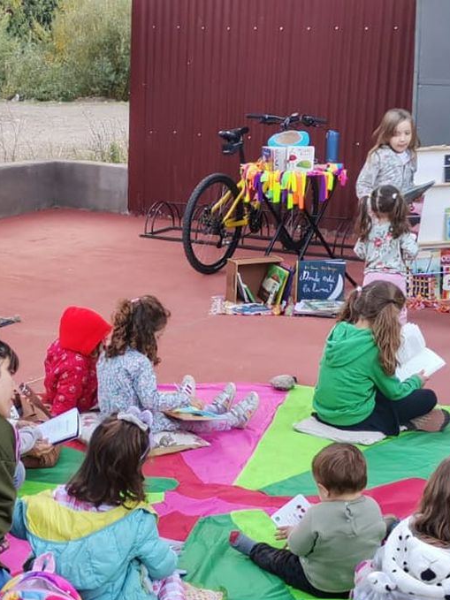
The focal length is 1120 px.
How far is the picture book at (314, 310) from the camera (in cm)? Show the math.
Endpoints: (292, 306), (342, 309)
Physical size: about 37.0 cm
Size in pixels = sqrt((342 - 292)^2 + (309 - 306)^2) = 50 px
Depth = focal length * physical size / size in pixels = 1120 * 37.0 / 50 = 828.8 cm
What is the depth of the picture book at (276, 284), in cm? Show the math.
Endpoints: (276, 264), (276, 305)
Physical size: about 31.3 cm
Size in pixels = 305 - 264 = 41 px
Depth = focal length * physical size / size in pixels = 1120 * 31.3 / 41 = 855.0 cm
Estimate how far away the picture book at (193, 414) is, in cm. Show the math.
Endpoints: (166, 414), (222, 414)
Physical size: about 28.8 cm
Size in pixels = 222 - 166 = 56 px
Depth = focal length * physical size / size in pixels = 1120 * 28.8 / 56 = 576.0 cm
